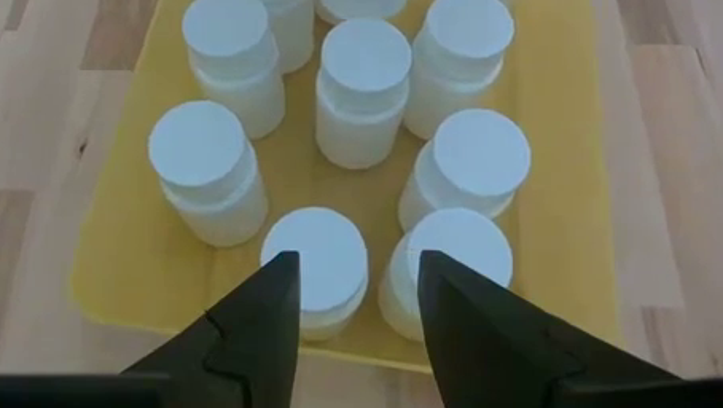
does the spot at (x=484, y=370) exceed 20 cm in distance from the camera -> no
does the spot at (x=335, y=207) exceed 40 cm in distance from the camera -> no
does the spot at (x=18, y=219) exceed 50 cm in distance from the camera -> no
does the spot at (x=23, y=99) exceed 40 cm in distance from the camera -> no
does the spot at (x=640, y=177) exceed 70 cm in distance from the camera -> no
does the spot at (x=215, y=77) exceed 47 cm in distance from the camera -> no
